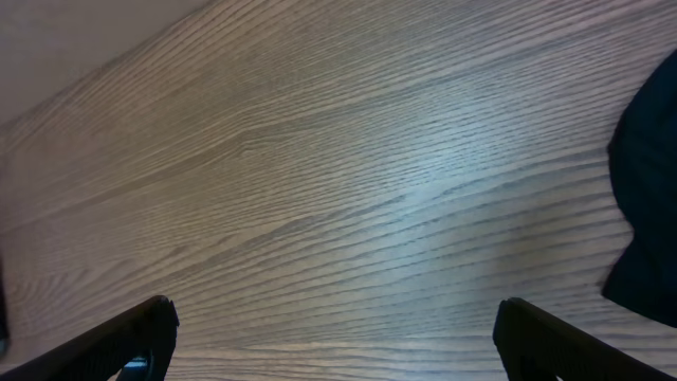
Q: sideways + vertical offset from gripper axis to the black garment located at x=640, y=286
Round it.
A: Shift 8 in right and 3 in down.
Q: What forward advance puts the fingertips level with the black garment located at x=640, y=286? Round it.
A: Approximately 4 in.
